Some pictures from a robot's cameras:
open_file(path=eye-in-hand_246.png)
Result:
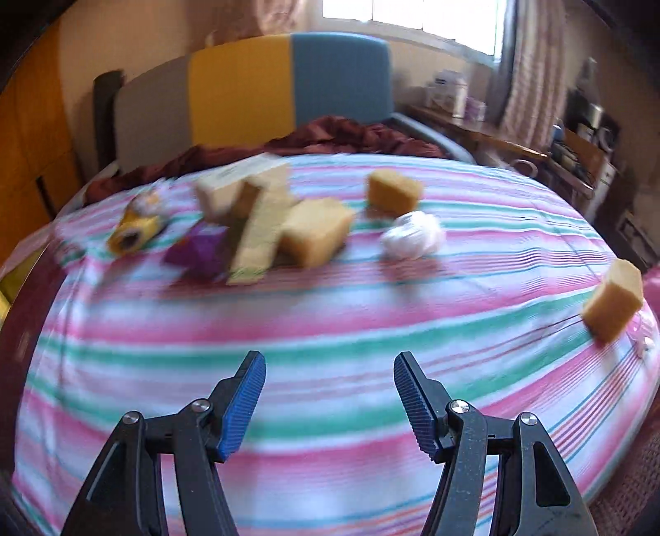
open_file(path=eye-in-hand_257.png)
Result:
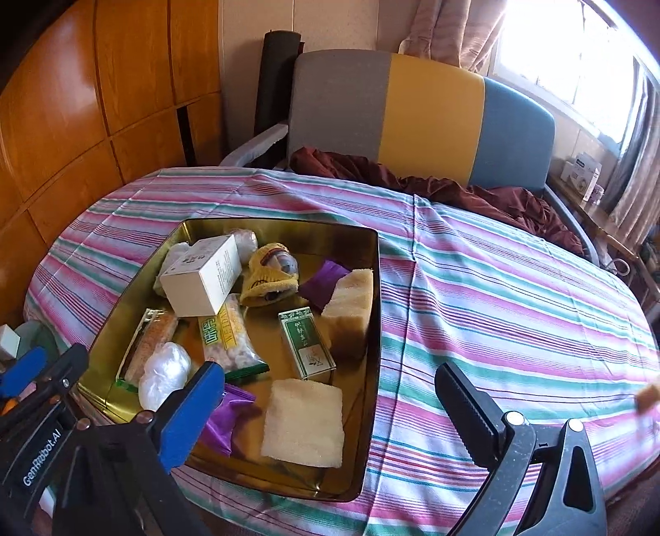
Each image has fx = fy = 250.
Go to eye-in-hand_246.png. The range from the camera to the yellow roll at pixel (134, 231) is 19 centimetres.
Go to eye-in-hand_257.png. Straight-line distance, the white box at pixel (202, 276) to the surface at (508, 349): 34 centimetres.
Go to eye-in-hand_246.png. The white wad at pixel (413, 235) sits 19 centimetres from the camera.
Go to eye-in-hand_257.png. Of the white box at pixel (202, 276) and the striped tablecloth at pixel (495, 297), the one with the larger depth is the striped tablecloth.
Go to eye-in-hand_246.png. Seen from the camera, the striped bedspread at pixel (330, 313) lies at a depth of 17 centimetres.
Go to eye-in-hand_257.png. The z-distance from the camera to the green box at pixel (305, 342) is 21 centimetres.
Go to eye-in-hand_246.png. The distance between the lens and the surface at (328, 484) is 10 centimetres.
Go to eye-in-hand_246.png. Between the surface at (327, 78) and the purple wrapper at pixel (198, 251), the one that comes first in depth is the purple wrapper at pixel (198, 251).
